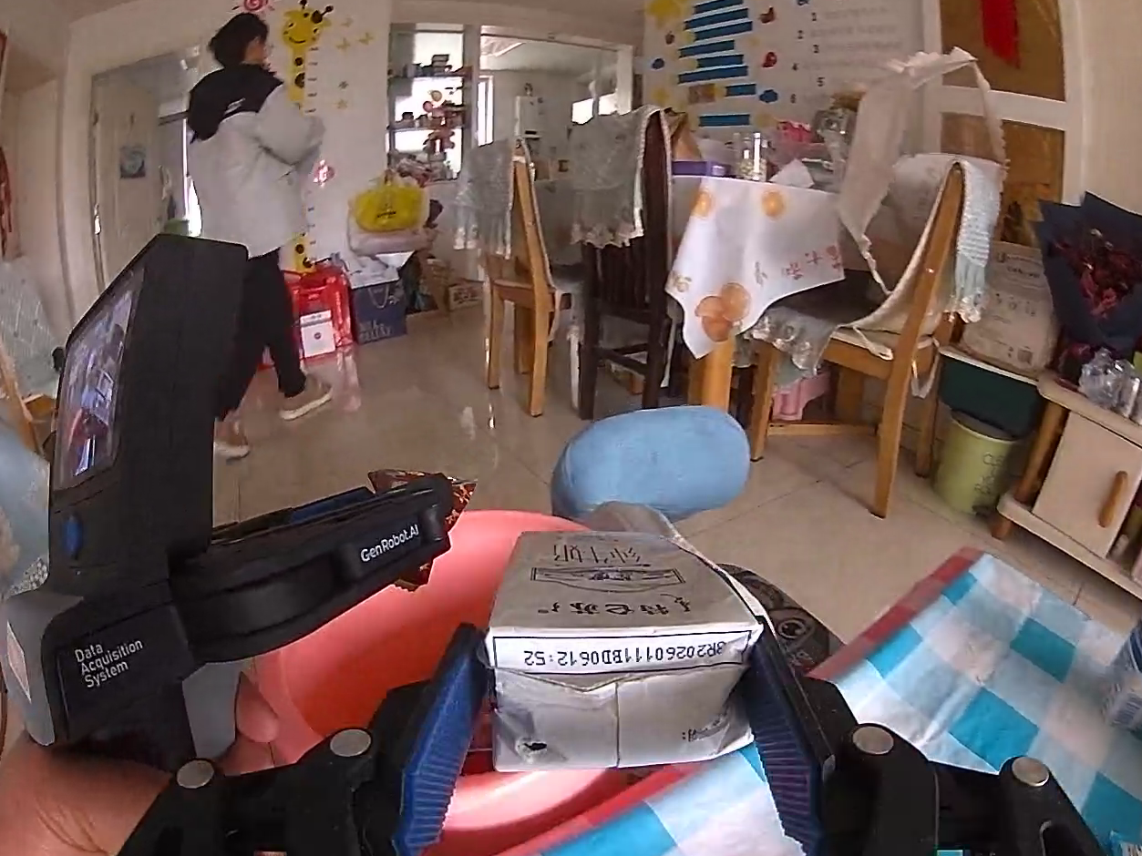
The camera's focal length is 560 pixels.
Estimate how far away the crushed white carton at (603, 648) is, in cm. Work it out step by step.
Real size ≈ 4.9 cm
Edge pixels: (489, 653), (754, 642)
Size in the image = √((754 − 489)² + (653 − 642)²) = 265 px
Distance = focal length × real size / size in the image = 560 × 4.9 / 265 = 10.4 cm
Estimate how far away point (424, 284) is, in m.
3.055
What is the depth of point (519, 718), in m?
0.098
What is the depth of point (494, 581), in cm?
37.5
